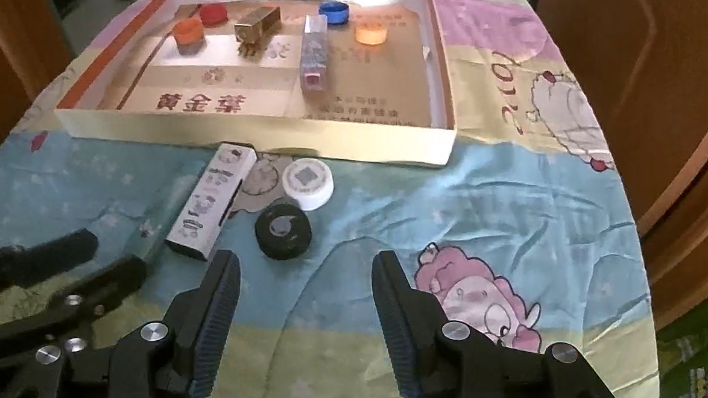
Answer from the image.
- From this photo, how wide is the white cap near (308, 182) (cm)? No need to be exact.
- I'd put it at 3 centimeters.
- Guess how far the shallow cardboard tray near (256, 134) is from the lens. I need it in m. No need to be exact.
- I'd say 0.23 meters.
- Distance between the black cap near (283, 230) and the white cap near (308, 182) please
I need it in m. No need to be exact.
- Around 0.03 meters, point to point.
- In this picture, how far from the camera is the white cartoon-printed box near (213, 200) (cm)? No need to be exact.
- 21 centimeters.
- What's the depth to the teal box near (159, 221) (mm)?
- The camera is 205 millimeters from the teal box near (159, 221).
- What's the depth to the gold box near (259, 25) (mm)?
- It's 315 millimeters away.
